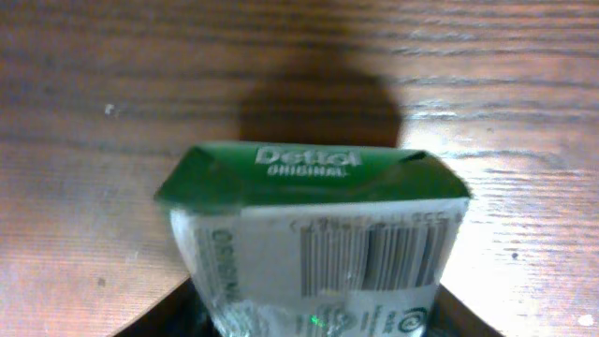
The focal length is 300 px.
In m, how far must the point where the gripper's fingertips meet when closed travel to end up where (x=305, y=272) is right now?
0.043

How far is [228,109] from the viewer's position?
2.92 inches

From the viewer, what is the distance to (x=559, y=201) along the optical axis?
8.5 centimetres

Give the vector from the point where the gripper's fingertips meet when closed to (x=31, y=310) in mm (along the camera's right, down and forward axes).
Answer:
(-94, 16, 12)

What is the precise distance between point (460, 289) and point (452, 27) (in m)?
0.082

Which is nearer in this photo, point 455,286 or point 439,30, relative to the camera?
point 439,30

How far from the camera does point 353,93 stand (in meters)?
0.072

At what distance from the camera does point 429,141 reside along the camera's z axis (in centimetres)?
7.7

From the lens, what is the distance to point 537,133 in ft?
0.250

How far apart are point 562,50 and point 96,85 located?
107 mm

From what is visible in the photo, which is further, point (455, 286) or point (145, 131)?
point (455, 286)

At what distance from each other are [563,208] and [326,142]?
71 mm

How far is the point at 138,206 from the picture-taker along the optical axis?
0.087 metres

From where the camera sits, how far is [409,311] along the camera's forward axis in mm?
61

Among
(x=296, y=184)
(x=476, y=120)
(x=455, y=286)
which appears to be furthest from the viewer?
(x=455, y=286)

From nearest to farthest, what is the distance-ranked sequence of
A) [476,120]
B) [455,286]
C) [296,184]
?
[296,184] → [476,120] → [455,286]

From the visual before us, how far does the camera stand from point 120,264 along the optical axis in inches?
3.80

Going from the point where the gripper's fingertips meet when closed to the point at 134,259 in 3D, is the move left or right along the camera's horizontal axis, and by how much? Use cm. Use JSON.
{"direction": "left", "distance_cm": 5.1}

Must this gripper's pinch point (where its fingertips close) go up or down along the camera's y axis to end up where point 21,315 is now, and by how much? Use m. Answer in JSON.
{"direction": "down", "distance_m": 0.018}

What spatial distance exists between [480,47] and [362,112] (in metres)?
0.029

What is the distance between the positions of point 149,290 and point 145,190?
40 mm

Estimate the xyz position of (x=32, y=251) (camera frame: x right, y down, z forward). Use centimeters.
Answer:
(-8.3, 2.6, 9.5)

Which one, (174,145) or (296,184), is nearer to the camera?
(296,184)

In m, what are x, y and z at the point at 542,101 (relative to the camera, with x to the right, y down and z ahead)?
(0.059, -0.016, 0.073)

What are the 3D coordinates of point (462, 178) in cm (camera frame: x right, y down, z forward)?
(4.5, 0.3, 8.1)

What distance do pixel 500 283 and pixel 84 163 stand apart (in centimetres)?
13.1

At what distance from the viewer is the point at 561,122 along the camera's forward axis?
0.245 ft
